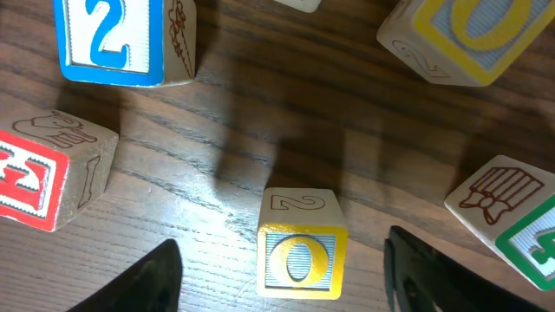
Q: Estimate the left/right move needed to align the gripper with the yellow cube near 303,234. I need it in mm.
A: right 10 mm
Q: State the lateral offset of the bare-wood cube near 56,147 with respect to the gripper tips.
A: right 68 mm B: left 68 mm
A: B
Q: How far does the arm still need to advance before the fingertips are even with the bare-wood cube near 56,147, in mm?
A: 8 mm
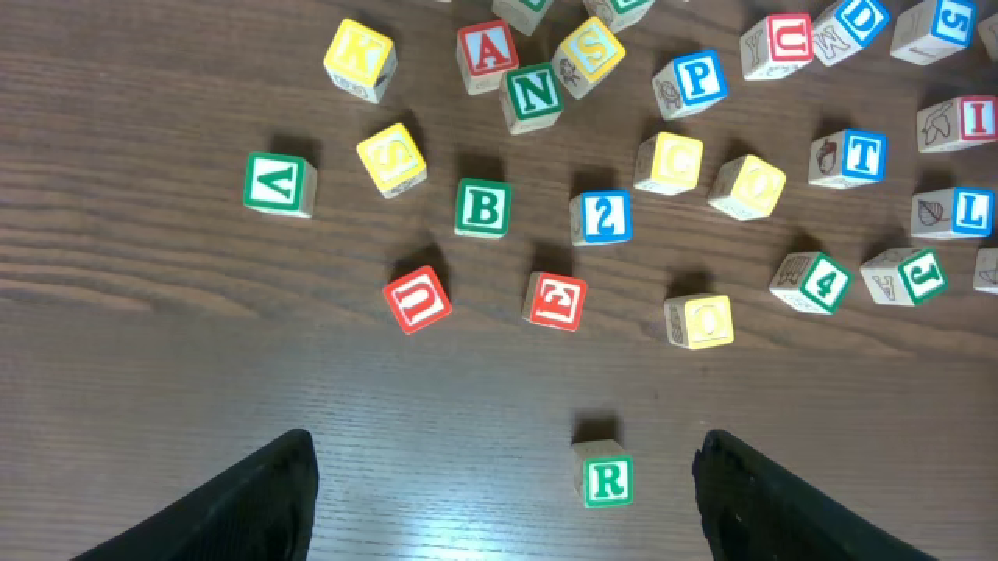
Q: Estimate the left/right move needed to align the gripper with the red-lettered cube near 414,295.
A: left 50 mm B: right 50 mm
A: A
Q: State the lateral offset of the yellow cube near 390,155 with respect to the gripper tips.
A: right 63 mm B: left 63 mm
A: B
Q: How far does the arm still need to advance before the fingertips are even with the red-lettered cube near 414,295?
A: 382 mm B: 182 mm
A: B
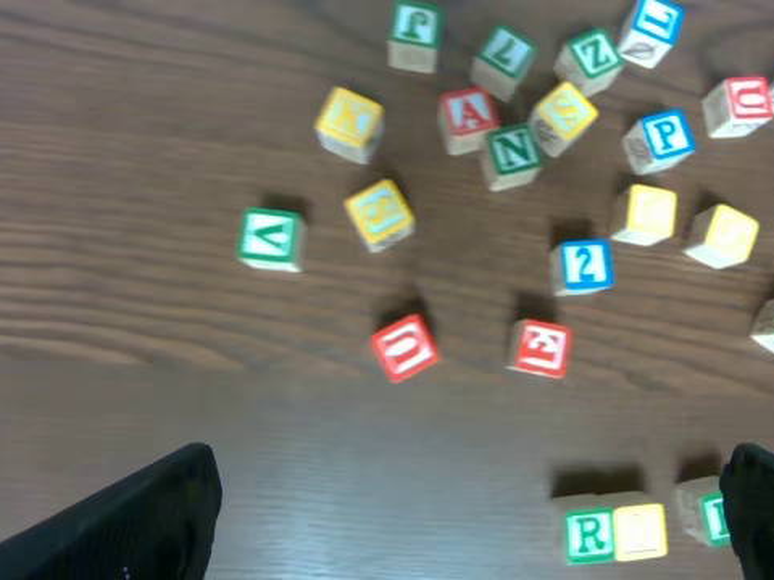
Q: Estimate the left/right move needed to align the gripper with the red-lettered cube near 403,343.
A: left 36 mm B: right 36 mm
A: A
Q: State the lateral offset of the green-framed cube near 271,250 with respect to the gripper tips.
A: left 111 mm B: right 111 mm
A: A
Q: How far does the arm still need to advance before the fingertips are even with the green block near 589,542?
A: 282 mm B: 134 mm C: 64 mm
A: B
